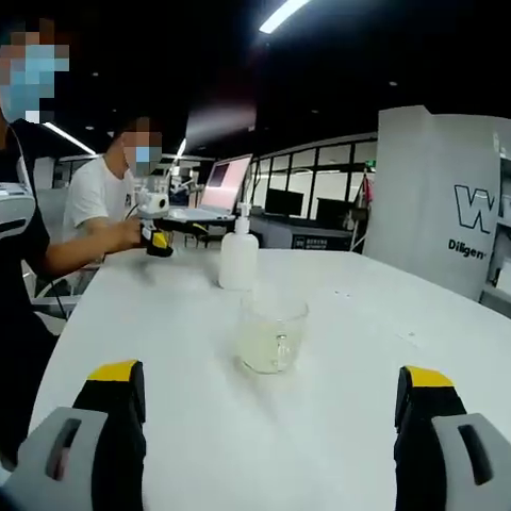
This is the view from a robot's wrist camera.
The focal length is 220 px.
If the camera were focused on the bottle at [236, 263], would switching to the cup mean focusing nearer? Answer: yes
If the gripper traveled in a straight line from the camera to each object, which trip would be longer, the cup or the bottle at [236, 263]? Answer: the bottle
